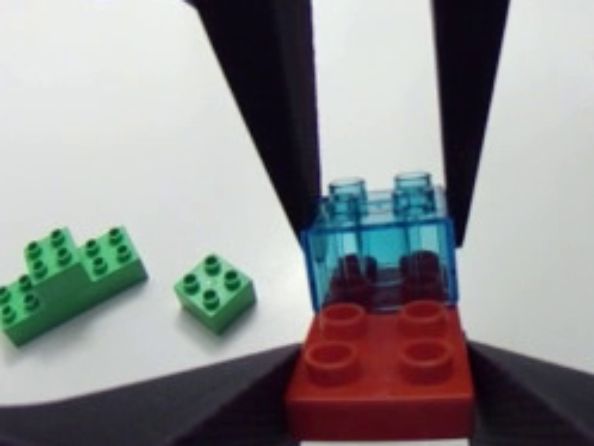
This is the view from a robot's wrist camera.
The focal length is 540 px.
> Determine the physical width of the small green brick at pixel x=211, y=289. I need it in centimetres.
3.7
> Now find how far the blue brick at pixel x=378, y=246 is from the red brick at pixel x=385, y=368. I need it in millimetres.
32
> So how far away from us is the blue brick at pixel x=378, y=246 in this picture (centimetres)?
11.8
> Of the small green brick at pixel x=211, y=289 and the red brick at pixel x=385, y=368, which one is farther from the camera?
small green brick
